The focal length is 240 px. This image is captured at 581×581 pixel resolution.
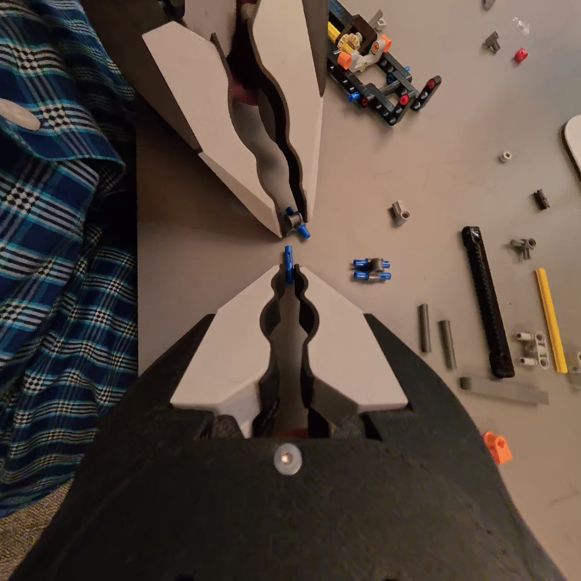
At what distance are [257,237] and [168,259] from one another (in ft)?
0.18

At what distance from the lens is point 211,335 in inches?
3.30

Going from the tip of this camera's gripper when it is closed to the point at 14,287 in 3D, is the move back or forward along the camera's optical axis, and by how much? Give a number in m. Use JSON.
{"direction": "back", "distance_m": 0.060}

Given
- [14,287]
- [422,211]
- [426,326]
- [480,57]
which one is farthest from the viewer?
[480,57]

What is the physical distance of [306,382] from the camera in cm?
7.5

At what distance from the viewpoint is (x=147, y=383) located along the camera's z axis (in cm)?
6.8

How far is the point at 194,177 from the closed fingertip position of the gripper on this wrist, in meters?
0.09

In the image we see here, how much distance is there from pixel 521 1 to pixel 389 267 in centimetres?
35.4

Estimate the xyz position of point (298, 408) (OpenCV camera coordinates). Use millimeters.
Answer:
(5, 67, 138)

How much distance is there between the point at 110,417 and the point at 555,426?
238mm

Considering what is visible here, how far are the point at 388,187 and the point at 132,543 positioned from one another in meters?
0.21

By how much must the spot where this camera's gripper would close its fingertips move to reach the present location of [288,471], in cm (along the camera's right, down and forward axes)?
(-0.1, 5.3, -10.1)

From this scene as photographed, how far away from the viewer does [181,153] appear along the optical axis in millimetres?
166

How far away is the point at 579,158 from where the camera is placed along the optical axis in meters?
0.21

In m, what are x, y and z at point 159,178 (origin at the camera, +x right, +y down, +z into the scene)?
(-0.086, -0.073, 0.160)

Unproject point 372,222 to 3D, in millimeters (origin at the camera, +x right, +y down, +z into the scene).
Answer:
(58, -48, 173)

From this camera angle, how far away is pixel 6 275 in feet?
0.29

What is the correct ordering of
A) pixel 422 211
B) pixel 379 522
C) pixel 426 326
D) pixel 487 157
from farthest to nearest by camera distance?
1. pixel 487 157
2. pixel 422 211
3. pixel 426 326
4. pixel 379 522

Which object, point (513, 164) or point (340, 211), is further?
point (513, 164)

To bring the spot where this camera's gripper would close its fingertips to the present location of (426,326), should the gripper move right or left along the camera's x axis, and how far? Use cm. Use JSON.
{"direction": "right", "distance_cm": 8.5}

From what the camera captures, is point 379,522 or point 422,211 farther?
point 422,211

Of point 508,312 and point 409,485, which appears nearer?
point 409,485

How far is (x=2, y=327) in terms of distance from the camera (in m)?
0.10

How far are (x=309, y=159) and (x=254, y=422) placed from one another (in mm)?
147

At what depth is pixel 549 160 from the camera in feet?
0.68

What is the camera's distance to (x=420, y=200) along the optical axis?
0.599 ft

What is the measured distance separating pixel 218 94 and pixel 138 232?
9.1 centimetres
